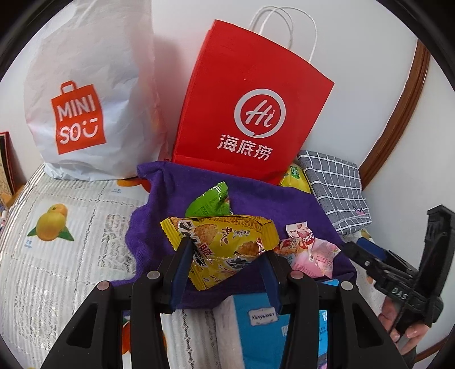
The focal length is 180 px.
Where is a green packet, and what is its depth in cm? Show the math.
Position in the image: (212, 203)
Endpoints: (189, 205), (228, 197)
Span in pixels = √((228 - 189)² + (205 - 197)²) = 40 px
True span ≈ 5.4 cm
Distance from the camera = focal length × true span / span in pixels = 180 × 5.4 / 40 = 24.3 cm
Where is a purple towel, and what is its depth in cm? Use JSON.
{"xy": [176, 185], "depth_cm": 27.6}
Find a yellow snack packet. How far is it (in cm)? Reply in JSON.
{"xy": [228, 242], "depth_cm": 10.4}
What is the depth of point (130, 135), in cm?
20.4
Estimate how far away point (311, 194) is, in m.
0.367
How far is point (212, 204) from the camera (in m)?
0.222
